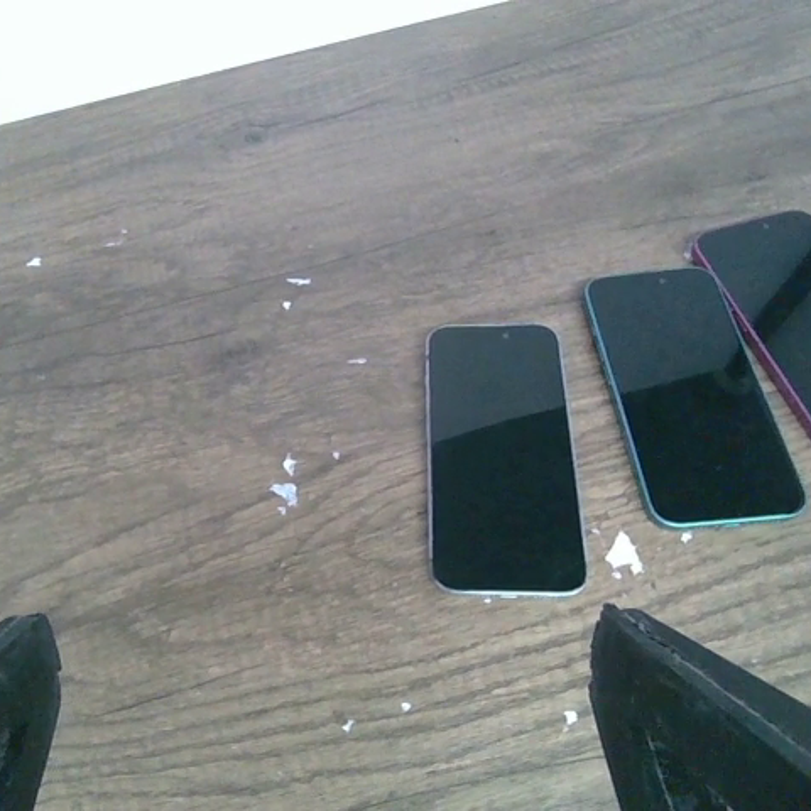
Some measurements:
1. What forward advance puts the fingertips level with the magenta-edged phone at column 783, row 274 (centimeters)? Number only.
28.7
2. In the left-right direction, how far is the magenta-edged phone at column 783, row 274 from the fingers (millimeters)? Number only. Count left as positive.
-255
